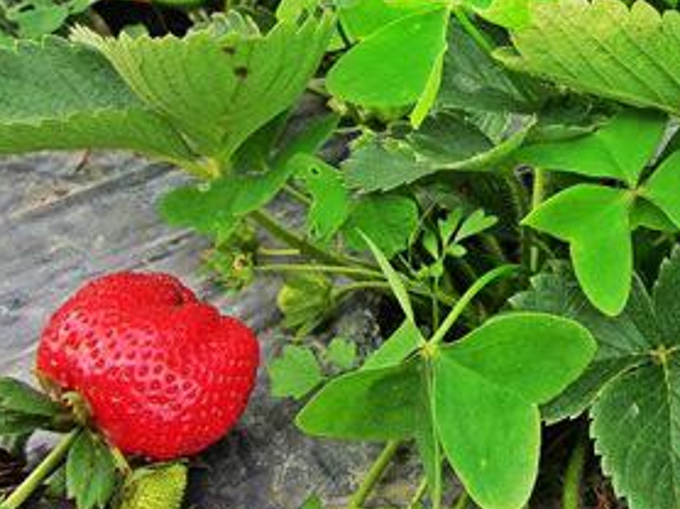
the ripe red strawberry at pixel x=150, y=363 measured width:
33 millimetres
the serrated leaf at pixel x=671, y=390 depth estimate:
363 millimetres
